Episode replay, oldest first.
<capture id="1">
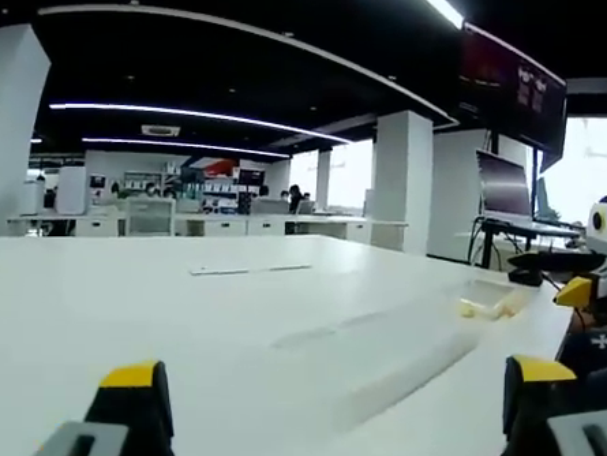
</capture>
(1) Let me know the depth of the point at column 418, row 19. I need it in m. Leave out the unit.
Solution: 2.14
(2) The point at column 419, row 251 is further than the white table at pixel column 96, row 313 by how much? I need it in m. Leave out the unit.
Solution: 4.13
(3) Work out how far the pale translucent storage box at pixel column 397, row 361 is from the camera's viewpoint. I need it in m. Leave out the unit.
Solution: 0.26
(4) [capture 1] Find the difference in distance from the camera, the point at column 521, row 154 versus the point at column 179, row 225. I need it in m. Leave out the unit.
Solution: 0.86
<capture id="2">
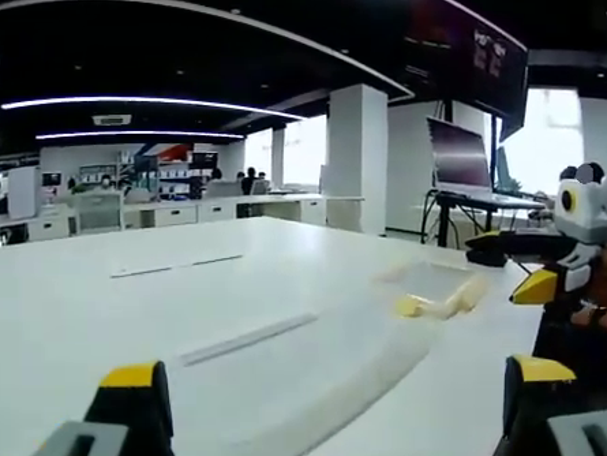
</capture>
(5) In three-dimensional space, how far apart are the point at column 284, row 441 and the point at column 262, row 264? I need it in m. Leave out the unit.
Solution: 0.43
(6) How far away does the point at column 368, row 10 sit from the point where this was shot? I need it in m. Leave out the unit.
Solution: 2.34
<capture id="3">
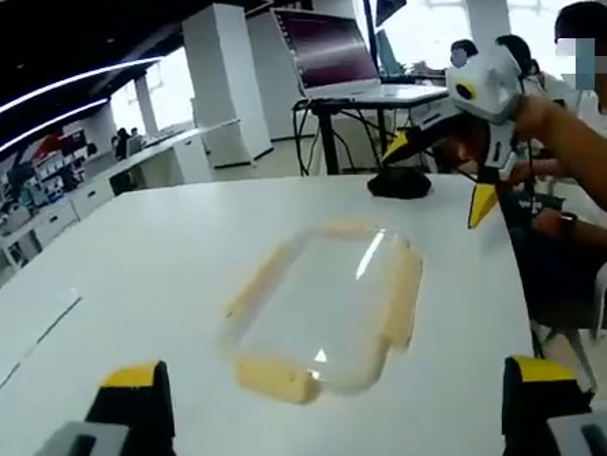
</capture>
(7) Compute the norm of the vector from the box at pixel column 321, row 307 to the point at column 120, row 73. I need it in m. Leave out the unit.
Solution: 6.36
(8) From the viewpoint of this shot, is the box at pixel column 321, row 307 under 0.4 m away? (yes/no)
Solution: Yes
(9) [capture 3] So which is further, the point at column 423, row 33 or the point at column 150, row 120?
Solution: point at column 150, row 120
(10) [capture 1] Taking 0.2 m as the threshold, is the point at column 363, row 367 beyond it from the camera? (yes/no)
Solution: Yes
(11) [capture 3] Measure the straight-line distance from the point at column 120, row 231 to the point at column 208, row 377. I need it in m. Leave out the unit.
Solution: 0.53
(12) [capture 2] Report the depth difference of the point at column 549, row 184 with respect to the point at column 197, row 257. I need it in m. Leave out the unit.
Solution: 2.47
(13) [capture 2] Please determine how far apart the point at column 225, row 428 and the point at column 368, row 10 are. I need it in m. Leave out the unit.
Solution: 3.34
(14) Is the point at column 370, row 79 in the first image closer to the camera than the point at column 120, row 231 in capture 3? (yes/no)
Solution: No
